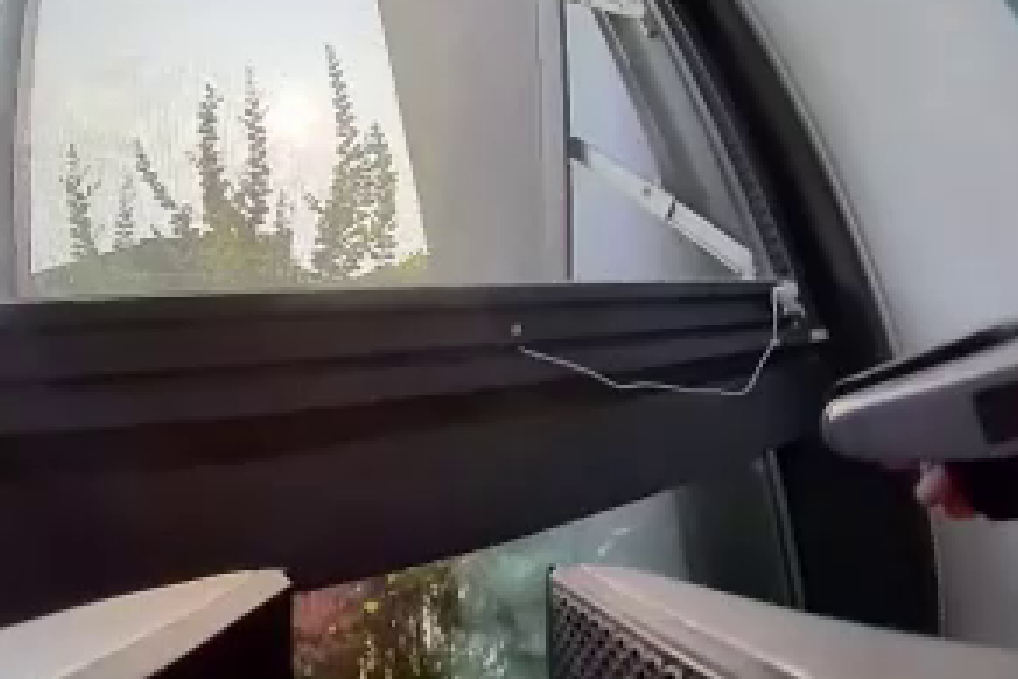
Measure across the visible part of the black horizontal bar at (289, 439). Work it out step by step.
Actual size: about 12.3 cm
Edges: (282, 297), (296, 577)
Size in the image = sqrt((296 - 282)^2 + (577 - 297)^2) = 280 px
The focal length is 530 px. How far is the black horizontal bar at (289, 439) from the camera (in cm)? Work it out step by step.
Distance = focal length * actual size / size in the image = 530 * 12.3 / 280 = 23.3 cm
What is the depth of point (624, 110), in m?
0.638
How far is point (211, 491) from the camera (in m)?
0.205
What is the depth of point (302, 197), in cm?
59.8
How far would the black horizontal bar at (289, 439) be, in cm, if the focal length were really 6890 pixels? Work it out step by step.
Distance = focal length * actual size / size in the image = 6890 * 12.3 / 280 = 302.7 cm
